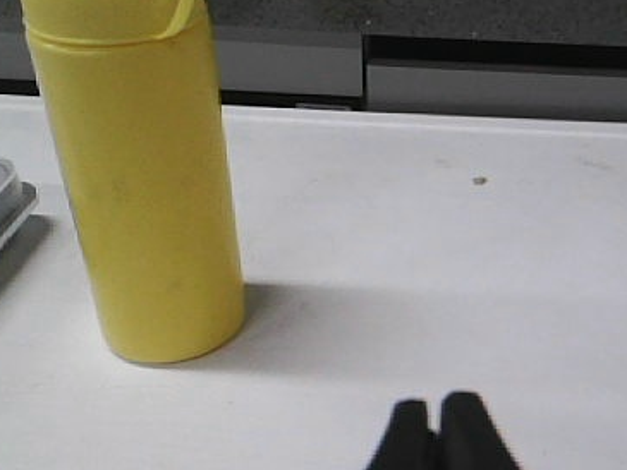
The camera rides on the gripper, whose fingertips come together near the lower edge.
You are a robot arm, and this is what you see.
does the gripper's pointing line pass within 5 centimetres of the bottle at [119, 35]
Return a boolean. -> False
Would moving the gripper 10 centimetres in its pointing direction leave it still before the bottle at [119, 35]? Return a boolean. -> True
